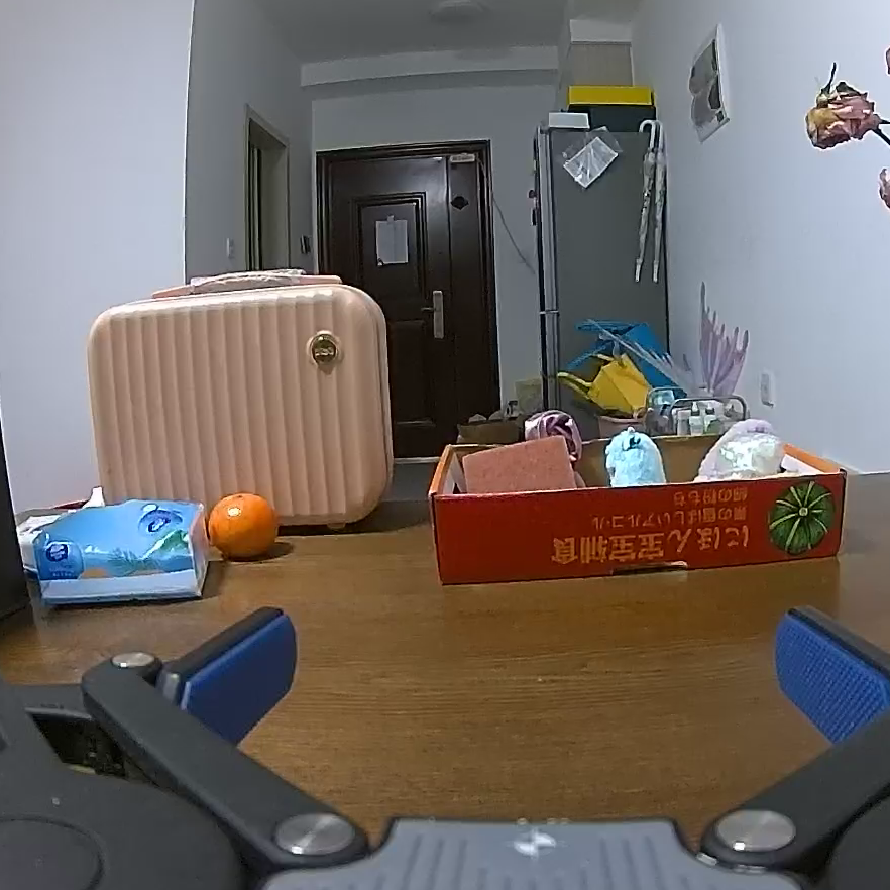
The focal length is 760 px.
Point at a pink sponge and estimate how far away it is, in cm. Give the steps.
Pixel: (528, 466)
Edges: (465, 480), (571, 460)
Apparent span = √((571 − 465)² + (480 − 460)²) = 108 px
Real span ≈ 9.8 cm
Distance from the camera = focal length × real span / apparent span = 760 × 9.8 / 108 = 69.0 cm
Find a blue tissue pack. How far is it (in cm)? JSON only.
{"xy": [135, 548], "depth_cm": 51.2}
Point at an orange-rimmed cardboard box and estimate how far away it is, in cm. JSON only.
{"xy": [589, 530], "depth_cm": 56.5}
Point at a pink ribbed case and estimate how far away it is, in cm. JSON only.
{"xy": [219, 388], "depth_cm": 68.1}
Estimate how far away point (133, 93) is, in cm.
255.9
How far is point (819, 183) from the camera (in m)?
1.663
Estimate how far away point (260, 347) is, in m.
0.680
